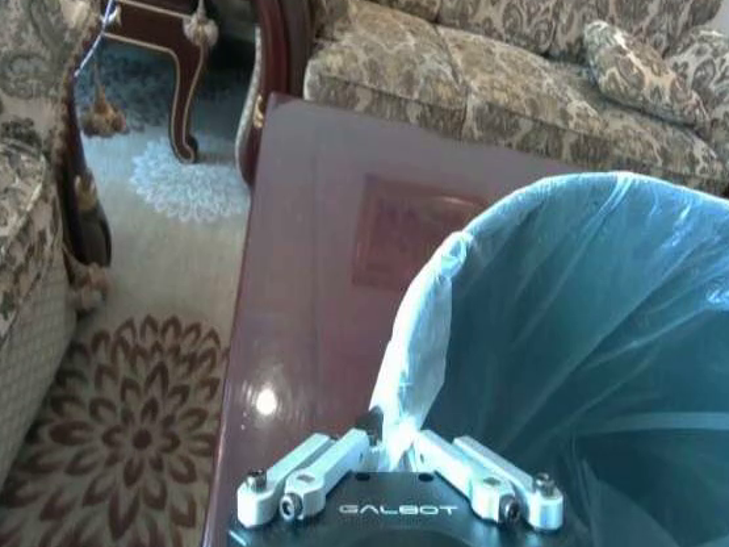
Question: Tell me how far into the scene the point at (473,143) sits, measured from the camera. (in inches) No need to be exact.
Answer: 42 inches

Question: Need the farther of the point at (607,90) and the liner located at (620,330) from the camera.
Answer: the point at (607,90)

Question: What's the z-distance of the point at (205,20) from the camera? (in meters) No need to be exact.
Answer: 1.28 meters

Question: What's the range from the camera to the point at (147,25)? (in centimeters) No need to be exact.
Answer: 133 centimeters

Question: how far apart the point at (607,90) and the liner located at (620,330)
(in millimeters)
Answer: 1758 millimeters

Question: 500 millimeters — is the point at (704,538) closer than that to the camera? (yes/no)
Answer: yes

